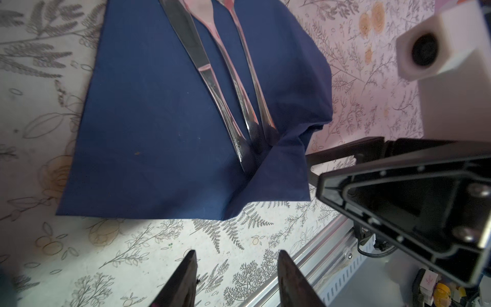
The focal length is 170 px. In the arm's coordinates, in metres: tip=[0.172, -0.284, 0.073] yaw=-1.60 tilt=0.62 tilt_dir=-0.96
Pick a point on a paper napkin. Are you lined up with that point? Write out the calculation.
Paper napkin: at (159, 133)
Going straight down, the gripper lands at: (200, 217)
Error right in the picture ≈ -0.030 m
Error up in the picture ≈ 0.066 m
Picture right, in the arm's axes = (cos(yaw), sin(yaw)) = (cos(-1.60), sin(-1.60)) = (-0.029, -1.000)
Picture up, in the arm's axes = (-sin(yaw), cos(yaw)) = (1.000, -0.029)
Move = error right × picture right + error up × picture up = -0.030 × (-0.029, -1.000) + 0.066 × (1.000, -0.029) = (0.067, 0.028) m
Target = tip + move = (0.172, -0.284) + (0.067, 0.028) = (0.239, -0.256) m
Distance to move = √(0.067² + 0.028²) = 0.073 m
Lined up (within 0.02 m)? 0.073 ≥ 0.02, so no
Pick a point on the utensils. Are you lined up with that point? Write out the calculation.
Utensils: at (196, 50)
Going straight down, the gripper lands at: (200, 217)
Error right in the picture ≈ -0.002 m
Error up in the picture ≈ 0.124 m
Picture right, in the arm's axes = (cos(yaw), sin(yaw)) = (cos(-1.60), sin(-1.60)) = (-0.029, -1.000)
Picture up, in the arm's axes = (-sin(yaw), cos(yaw)) = (1.000, -0.029)
Move = error right × picture right + error up × picture up = -0.002 × (-0.029, -1.000) + 0.124 × (1.000, -0.029) = (0.124, -0.002) m
Target = tip + move = (0.172, -0.284) + (0.124, -0.002) = (0.296, -0.286) m
Distance to move = √(0.124² + (-0.002)²) = 0.124 m
Lined up (within 0.02 m)? 0.124 ≥ 0.02, so no
